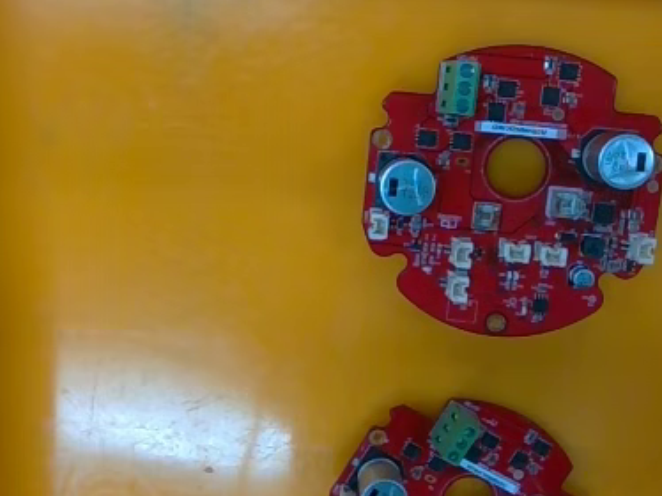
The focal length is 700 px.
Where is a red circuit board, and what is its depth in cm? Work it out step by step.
Position in the image: (620, 234)
Endpoints: (366, 173), (656, 206)
Size in pixels = sqrt((656 - 366)**2 + (206 - 173)**2) = 292 px
True size ~ 9.1 cm
Depth = focal length * true size / size in pixels = 700 * 9.1 / 292 = 21.8 cm
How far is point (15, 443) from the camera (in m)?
0.267
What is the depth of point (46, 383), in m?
0.257
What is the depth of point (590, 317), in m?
0.237
